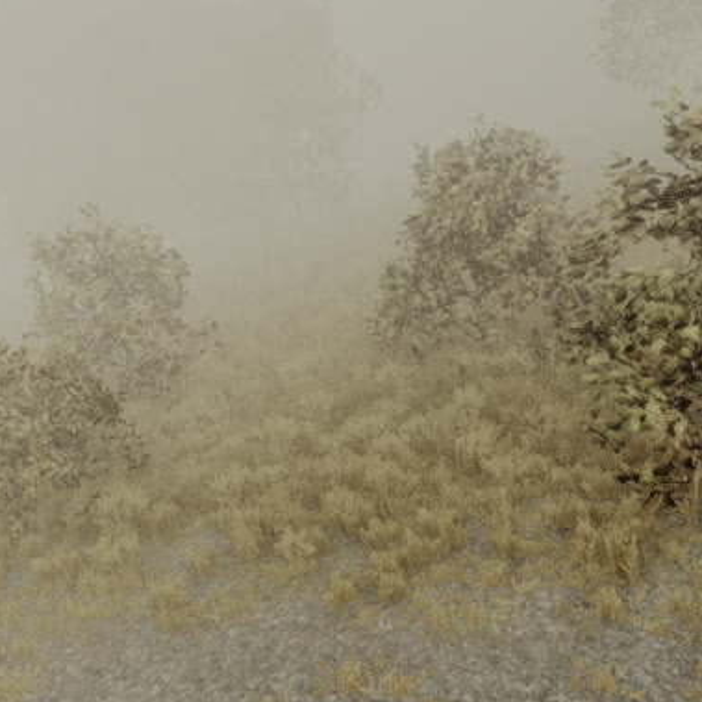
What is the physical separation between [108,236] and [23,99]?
28.9 meters

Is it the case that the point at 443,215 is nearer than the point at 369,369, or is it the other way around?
the point at 443,215

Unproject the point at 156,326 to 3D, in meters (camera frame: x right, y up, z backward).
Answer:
(-3.66, 0.46, -10.64)

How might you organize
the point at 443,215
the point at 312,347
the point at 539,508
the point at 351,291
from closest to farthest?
the point at 539,508
the point at 443,215
the point at 312,347
the point at 351,291

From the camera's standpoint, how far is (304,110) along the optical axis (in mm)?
30554

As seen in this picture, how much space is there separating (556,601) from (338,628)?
178 centimetres

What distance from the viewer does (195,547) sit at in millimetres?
6457

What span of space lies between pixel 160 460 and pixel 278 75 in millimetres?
26155

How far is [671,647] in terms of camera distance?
4513 mm

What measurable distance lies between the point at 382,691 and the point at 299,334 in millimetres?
9109

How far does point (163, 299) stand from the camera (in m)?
12.7

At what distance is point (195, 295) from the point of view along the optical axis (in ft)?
66.8

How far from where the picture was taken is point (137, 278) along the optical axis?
1133 cm

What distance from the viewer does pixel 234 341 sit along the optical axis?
1321cm

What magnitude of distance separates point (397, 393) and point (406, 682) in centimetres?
550

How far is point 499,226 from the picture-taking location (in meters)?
9.11

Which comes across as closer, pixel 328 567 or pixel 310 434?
pixel 328 567

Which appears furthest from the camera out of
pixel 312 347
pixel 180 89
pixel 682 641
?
pixel 180 89

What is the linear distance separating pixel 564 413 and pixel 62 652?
18.9 feet

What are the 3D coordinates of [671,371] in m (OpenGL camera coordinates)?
(2.59, -0.17, -5.38)

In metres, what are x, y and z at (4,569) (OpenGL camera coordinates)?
(-4.21, -2.65, -6.57)

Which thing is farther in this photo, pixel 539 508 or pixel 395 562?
pixel 539 508

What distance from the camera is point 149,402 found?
407 inches
